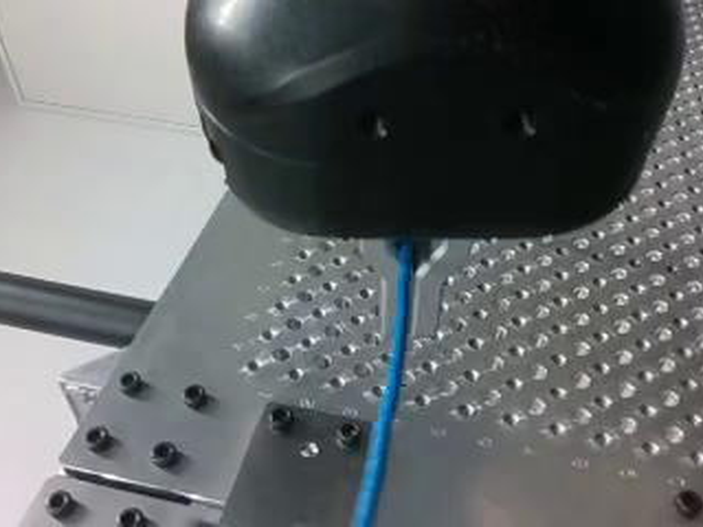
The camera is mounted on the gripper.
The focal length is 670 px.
The distance from the surface at x=135, y=55 to the surface at x=115, y=418 is one hundred forty centimetres.
The distance between the lens and the surface at x=567, y=488 is twenty-seven centimetres.
Judging by eye, the surface at x=115, y=418 is twenty-nine centimetres from the camera.
The surface at x=132, y=141 has a depth from the camera of one hundred sixty-one centimetres.
Of the surface at x=135, y=55 and the surface at x=179, y=321, the one sitting further away is the surface at x=135, y=55.
The camera is separated from the surface at x=515, y=435 by twenty-nine centimetres.
